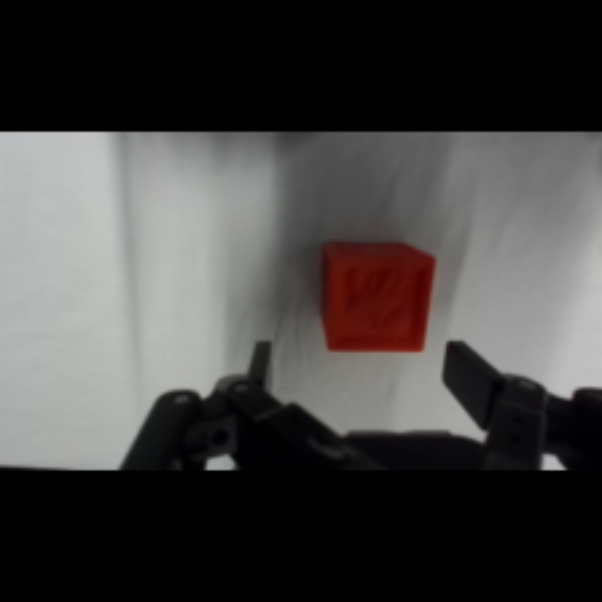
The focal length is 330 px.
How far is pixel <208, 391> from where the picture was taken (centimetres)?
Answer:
It's about 25.4 centimetres away.
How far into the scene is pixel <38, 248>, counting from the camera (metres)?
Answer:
Pixel <38, 248> sits about 0.222 metres away.
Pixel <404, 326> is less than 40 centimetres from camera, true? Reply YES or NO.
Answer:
YES
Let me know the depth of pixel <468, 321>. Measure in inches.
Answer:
I'd say 9.2 inches.
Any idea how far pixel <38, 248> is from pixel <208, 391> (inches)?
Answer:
Somewhere around 6.1 inches.
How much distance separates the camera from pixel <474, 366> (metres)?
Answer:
Close to 0.126 metres.
